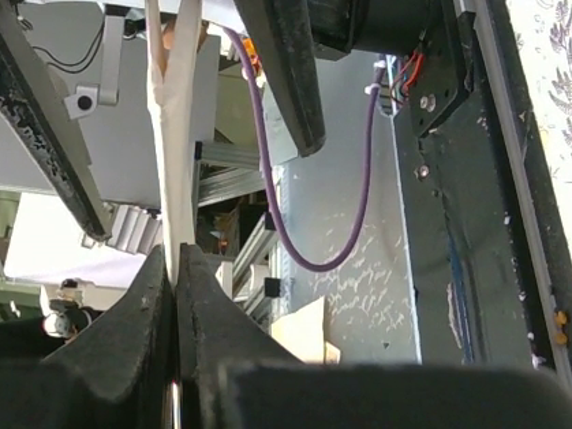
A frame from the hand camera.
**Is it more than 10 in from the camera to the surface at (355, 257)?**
yes

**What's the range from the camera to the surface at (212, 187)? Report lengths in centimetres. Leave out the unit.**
257.1

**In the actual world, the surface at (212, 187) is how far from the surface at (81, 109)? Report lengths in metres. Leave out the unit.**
1.711

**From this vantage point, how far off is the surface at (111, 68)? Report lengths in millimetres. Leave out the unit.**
867

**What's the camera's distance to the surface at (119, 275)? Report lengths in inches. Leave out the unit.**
88.2

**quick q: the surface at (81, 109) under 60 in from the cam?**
yes

